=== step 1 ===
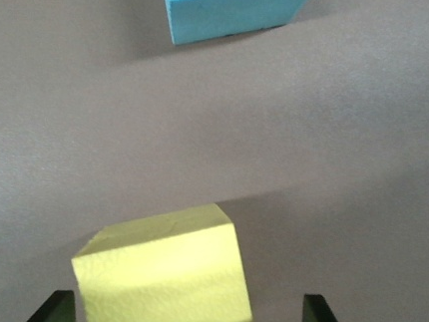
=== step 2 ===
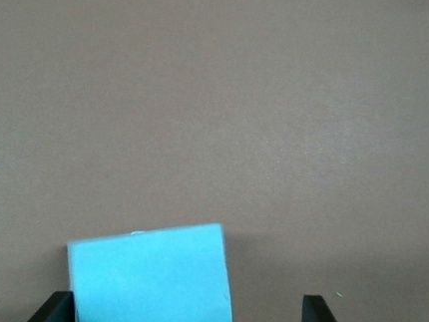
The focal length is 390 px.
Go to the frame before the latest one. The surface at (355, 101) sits 211 mm from the camera.
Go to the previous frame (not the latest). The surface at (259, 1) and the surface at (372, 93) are 89 mm apart.
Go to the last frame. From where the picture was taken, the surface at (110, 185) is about 208 mm away.
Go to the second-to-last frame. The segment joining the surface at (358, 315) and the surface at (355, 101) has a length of 119 mm.
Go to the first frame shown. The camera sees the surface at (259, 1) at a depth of 162 mm.
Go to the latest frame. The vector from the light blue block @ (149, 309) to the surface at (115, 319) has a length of 13 mm.
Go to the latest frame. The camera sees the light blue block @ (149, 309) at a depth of 142 mm.
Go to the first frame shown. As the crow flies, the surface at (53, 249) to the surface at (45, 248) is 4 mm.
